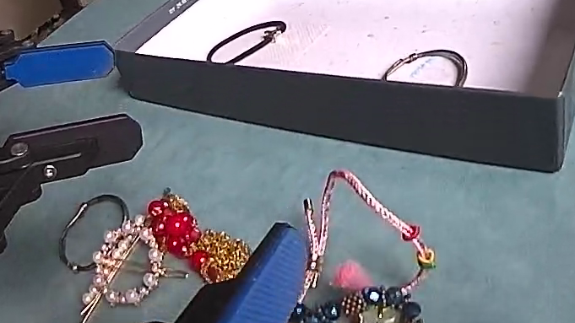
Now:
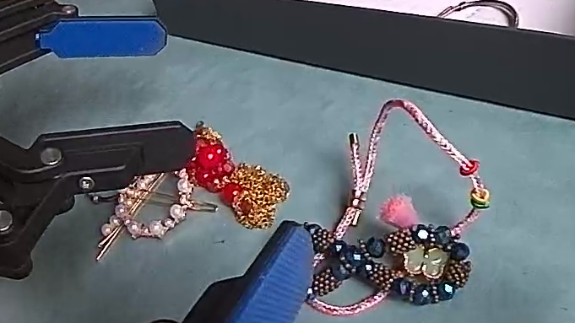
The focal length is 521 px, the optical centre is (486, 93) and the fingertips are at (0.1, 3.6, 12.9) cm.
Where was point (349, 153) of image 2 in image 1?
[304, 218]
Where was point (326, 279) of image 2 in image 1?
out of view
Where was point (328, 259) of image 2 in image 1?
[290, 322]
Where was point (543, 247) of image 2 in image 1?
[494, 301]
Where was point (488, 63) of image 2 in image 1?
[435, 122]
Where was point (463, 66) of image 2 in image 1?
[411, 125]
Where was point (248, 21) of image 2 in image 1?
[207, 86]
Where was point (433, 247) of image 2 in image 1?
[386, 307]
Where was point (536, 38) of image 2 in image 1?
[478, 95]
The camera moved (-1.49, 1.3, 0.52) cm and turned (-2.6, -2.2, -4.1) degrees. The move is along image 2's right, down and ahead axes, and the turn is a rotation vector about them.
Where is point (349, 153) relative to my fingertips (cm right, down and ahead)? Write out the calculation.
Match in image 1: (304, 218)
Lens distortion: too large to triangulate
Estimated depth: about 21.4 cm
Right of the camera: about -5.8 cm
Down from the camera: about 2.5 cm
From the fingertips = (right, down, depth) - fingertips = (-5.8, 2.5, 21.4) - (0.1, 3.6, 12.9) = (-5.9, -1.1, 8.5) cm
Between the fingers? no
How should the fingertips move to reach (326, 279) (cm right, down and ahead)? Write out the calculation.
Match in image 1: out of view, so can't triangulate
Estimated depth: about 15.4 cm
Right of the camera: about -5.1 cm
Down from the camera: about 6.0 cm
From the fingertips = (right, down, depth) - fingertips = (-5.1, 6.0, 15.4) - (0.1, 3.6, 12.9) = (-5.2, 2.4, 2.5) cm
Between the fingers? no
